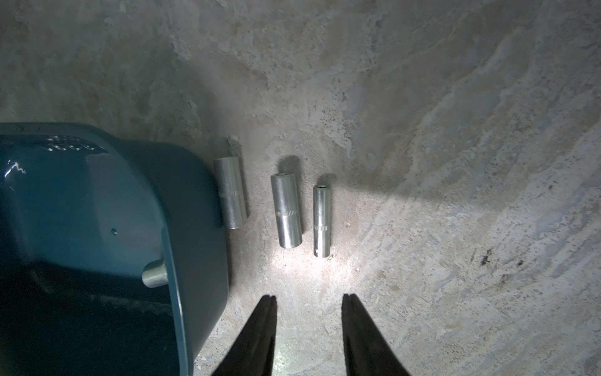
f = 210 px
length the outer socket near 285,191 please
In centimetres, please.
Around 4.8 centimetres long.
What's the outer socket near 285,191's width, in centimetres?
Probably around 1.6 centimetres.
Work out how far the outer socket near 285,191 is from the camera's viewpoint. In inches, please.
The depth is 5.3 inches.
